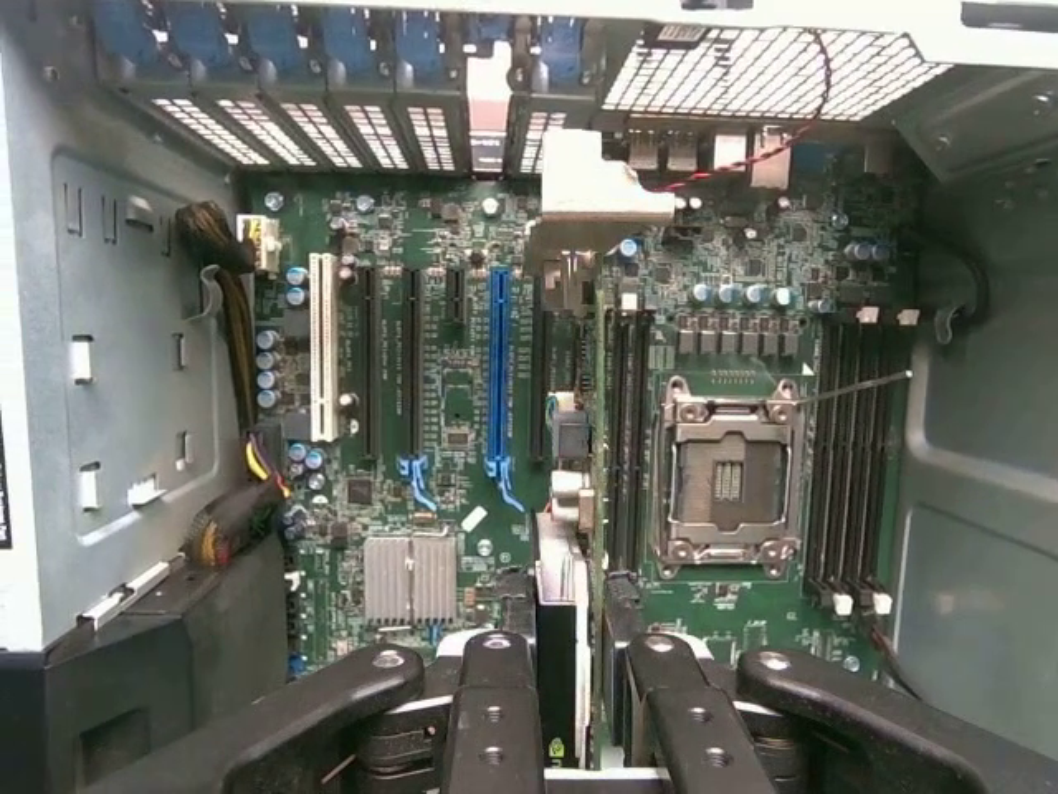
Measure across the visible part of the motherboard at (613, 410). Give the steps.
Physical size: about 31.6 cm
Endpoints: (260, 410), (898, 410)
Apparent size = 898 - 260 = 638 px
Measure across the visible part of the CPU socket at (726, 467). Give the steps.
Physical size: about 8.3 cm
Endpoints: (724, 563), (729, 398)
Apparent size = sqrt((729 - 724)^2 + (563 - 398)^2) = 165 px
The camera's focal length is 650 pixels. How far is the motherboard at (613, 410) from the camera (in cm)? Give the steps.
Depth = focal length * physical size / apparent size = 650 * 31.6 / 638 = 32.2 cm
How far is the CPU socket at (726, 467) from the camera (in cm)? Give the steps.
Depth = focal length * physical size / apparent size = 650 * 8.3 / 165 = 32.7 cm
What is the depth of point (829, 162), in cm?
31.0
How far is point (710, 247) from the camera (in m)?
0.314
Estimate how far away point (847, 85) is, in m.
0.234
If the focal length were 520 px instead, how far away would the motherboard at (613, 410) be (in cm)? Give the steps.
Depth = focal length * physical size / apparent size = 520 * 31.6 / 638 = 25.8 cm
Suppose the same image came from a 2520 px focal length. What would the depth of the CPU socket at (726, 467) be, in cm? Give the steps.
Depth = focal length * physical size / apparent size = 2520 * 8.3 / 165 = 126.8 cm
